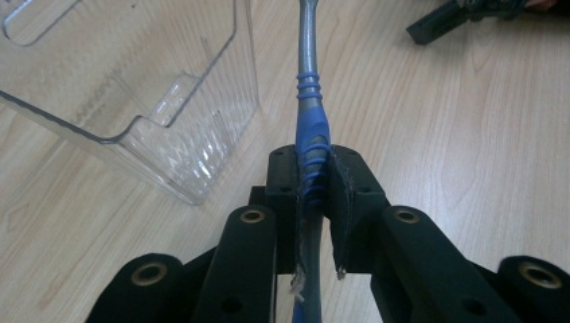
Camera-to-surface at (472, 159) range in inches?
Roughly 8.4 in from the viewpoint.
Need depth of the toothbrush near (309, 109) from the camera. Report lengths in inches.
Depth: 4.1 in.
Estimate the distance from the camera to the surface at (54, 185). Report lengths in inches.
Around 8.6 in.
Need depth of the surface at (128, 248) from the camera. Report lengths in inches.
Somewhere near 7.7 in.
Is the separation between the surface at (348, 182) and the camera under 6 in? Write 1 for yes and 0 for no.
1
what is distance between the surface at (476, 217) and the toothbrush near (309, 109)
Report lengths in inches.
That's roughly 6.4 in.
I need the actual distance from the surface at (472, 159) to the surface at (54, 185), not the on-screen one. Report lengths in inches.
It's about 12.3 in.
